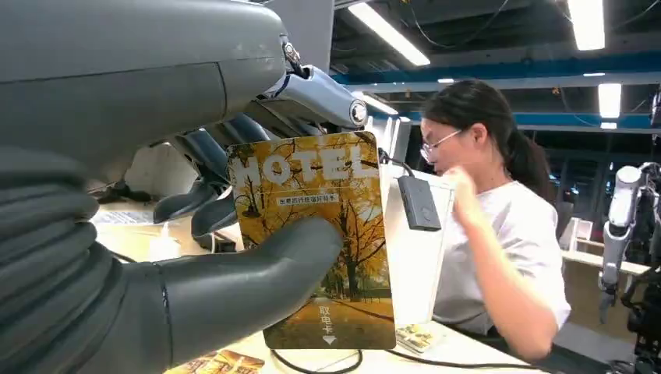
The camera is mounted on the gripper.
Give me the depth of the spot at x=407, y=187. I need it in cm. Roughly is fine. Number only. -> 42
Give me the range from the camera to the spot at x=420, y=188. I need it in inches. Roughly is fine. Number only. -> 17
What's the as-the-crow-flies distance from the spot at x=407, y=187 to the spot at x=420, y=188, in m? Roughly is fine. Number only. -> 0.02
